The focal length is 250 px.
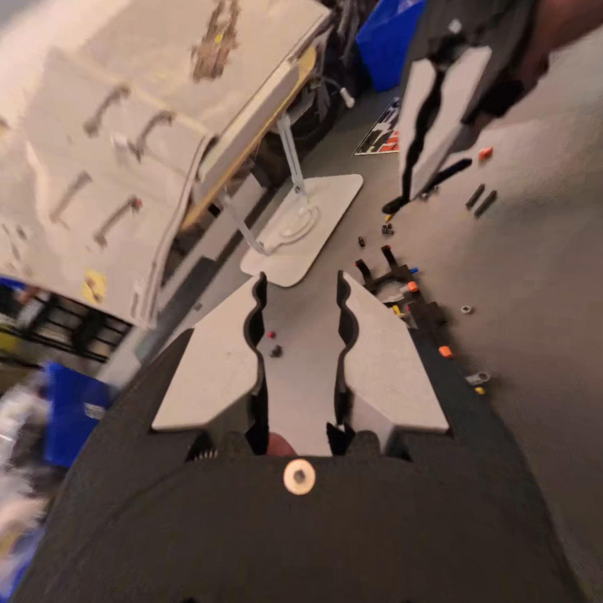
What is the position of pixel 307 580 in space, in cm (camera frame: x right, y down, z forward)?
(0.1, 4.2, 3.8)

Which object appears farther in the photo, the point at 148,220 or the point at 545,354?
the point at 148,220

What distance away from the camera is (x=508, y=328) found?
20.6cm

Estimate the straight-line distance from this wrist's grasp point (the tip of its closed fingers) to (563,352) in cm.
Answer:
19.7

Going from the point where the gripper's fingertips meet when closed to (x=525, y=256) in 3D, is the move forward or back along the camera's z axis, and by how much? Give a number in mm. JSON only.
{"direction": "forward", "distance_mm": 75}

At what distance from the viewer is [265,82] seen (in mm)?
305

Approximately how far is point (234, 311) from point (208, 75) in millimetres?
343

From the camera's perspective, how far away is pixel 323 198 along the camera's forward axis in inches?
17.30

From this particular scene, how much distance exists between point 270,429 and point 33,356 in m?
4.552

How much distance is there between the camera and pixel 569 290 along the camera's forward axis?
0.198 meters

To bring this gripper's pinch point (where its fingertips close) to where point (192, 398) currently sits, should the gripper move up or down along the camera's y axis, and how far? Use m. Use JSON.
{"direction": "down", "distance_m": 0.042}

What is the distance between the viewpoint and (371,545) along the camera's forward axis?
0.135ft

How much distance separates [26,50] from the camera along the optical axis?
0.301 meters

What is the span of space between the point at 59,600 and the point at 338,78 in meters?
0.707

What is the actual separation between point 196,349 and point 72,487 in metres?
0.041

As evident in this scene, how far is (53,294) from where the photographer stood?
1469 millimetres

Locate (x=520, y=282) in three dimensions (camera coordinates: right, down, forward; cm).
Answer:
(18.8, -1.6, 21.8)

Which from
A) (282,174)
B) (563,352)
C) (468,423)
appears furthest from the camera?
(282,174)

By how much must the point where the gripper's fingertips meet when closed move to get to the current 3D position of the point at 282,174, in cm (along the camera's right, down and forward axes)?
(-4.2, -26.2, 40.1)

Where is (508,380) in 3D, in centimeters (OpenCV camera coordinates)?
(15.5, 6.0, 19.0)

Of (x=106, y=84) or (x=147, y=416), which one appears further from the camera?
(x=106, y=84)

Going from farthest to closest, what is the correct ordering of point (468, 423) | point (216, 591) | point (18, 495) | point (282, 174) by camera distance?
point (282, 174) > point (18, 495) > point (468, 423) > point (216, 591)

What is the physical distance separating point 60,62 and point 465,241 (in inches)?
17.98

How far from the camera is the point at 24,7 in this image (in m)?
0.758

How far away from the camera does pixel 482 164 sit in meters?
0.301

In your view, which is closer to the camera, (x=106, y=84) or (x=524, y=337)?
(x=524, y=337)

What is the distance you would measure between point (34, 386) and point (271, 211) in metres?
0.522
